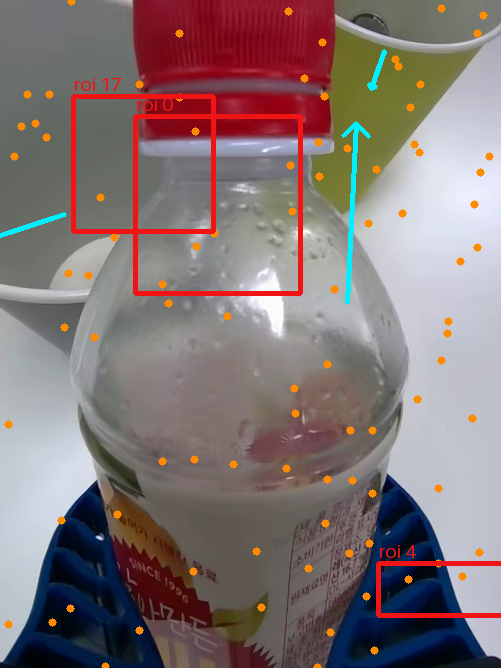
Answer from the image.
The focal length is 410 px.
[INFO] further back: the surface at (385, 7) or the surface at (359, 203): surface at (359, 203)
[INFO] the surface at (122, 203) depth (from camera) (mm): 388
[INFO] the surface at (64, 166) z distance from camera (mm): 337
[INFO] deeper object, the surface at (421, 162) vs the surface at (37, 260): surface at (421, 162)
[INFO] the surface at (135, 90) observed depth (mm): 296
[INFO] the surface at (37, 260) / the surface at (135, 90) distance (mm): 172
